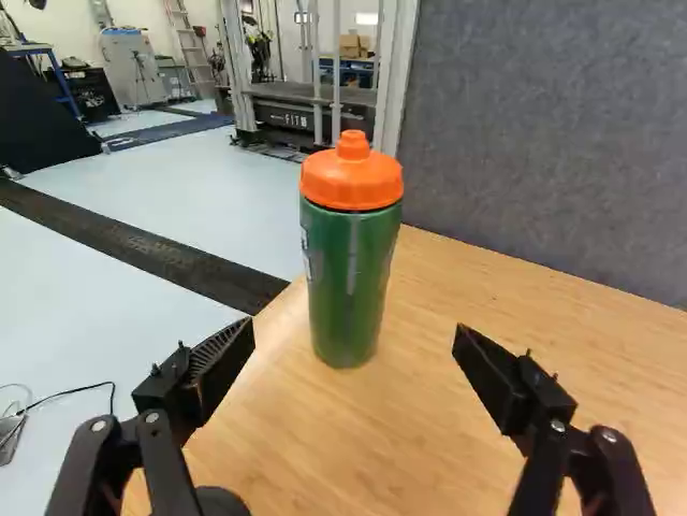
<question>quick check: point x=148, y=285 or the green bottle at x=350, y=280 closer to cam?</question>
<answer>the green bottle at x=350, y=280</answer>
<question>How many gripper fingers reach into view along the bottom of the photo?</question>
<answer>Two</answer>
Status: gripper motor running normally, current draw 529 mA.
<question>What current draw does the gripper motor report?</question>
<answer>529 mA</answer>
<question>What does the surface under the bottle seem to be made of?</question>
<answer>It seems to be made of light-coloured wood or a wood-look laminate.</answer>
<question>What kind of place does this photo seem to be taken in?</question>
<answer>It seems to be a workshop or lab with a pale floor and equipment in the background.</answer>
